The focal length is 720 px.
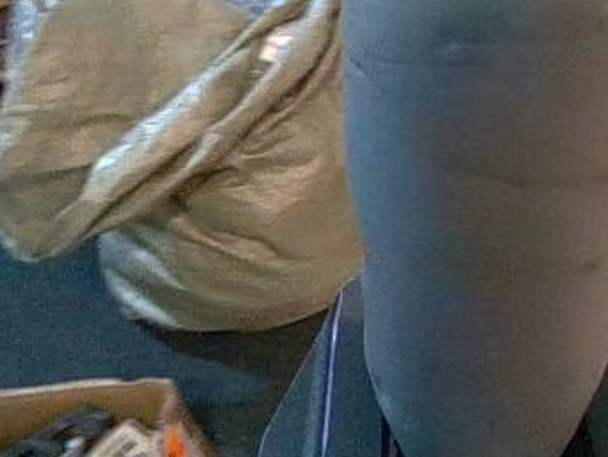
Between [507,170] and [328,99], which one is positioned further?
[328,99]

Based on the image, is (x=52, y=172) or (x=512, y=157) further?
(x=52, y=172)

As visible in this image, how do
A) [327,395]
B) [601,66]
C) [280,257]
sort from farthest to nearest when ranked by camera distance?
[280,257] → [327,395] → [601,66]

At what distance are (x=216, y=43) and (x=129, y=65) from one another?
0.338ft

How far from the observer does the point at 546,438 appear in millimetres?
65

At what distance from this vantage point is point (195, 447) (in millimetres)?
825

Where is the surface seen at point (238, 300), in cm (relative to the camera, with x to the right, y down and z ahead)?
(-8.0, 8.9, 93.0)

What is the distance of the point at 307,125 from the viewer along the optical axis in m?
0.826

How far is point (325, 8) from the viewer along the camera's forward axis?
0.804 meters

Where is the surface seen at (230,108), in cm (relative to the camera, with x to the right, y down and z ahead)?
(-7.6, -12.8, 78.4)

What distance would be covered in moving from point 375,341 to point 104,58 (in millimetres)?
773

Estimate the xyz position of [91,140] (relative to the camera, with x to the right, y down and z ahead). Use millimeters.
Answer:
(-219, -93, 786)

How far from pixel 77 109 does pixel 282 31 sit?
9.10 inches

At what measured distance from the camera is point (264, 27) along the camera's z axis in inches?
31.84

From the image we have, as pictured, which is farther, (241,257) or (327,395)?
(241,257)

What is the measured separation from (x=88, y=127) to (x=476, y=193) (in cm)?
76.8

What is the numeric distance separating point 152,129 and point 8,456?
0.380m

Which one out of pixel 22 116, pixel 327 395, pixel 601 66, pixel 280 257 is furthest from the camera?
pixel 280 257

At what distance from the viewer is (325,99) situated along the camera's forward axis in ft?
2.744

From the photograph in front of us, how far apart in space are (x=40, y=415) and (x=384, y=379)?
82.7 centimetres

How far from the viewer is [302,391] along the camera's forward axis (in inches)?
3.03

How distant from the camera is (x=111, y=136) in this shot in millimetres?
792

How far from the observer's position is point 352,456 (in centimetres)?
6.6
